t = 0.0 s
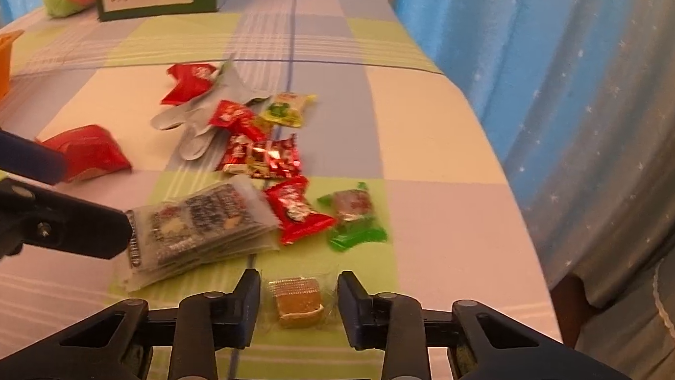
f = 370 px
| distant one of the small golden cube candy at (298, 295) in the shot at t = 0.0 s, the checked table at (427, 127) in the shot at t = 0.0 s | The checked table. |
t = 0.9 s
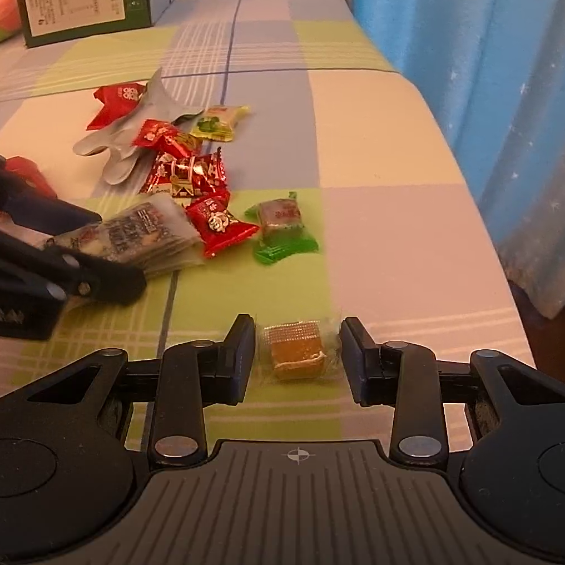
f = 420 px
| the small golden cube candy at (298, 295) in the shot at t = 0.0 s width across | 2 cm. |
